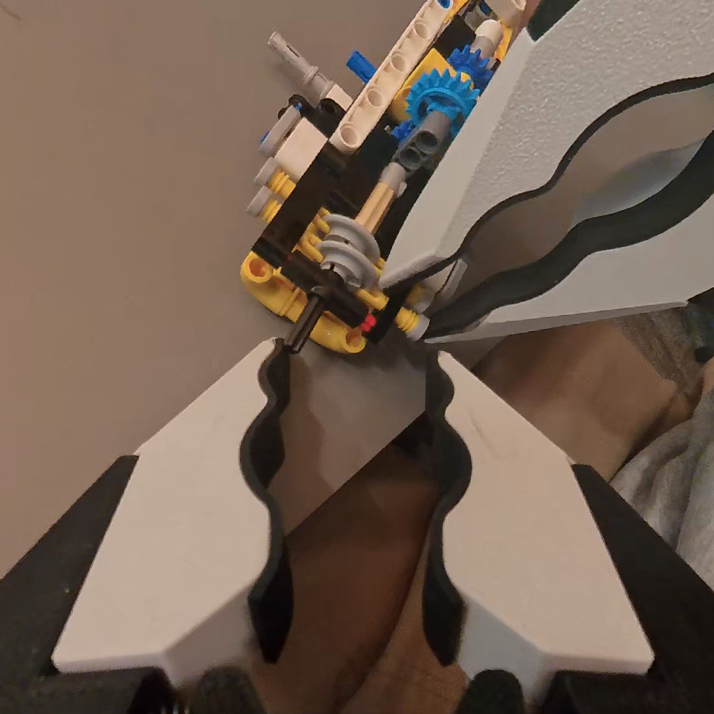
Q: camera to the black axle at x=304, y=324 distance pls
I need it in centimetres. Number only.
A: 13.5
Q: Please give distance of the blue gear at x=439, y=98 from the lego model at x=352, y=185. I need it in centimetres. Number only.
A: 3.1
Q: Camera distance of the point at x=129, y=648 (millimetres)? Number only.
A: 61
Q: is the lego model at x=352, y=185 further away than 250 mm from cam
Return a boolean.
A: False
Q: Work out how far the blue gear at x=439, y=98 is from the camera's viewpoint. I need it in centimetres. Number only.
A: 14.2
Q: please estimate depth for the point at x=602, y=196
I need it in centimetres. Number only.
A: 14.9
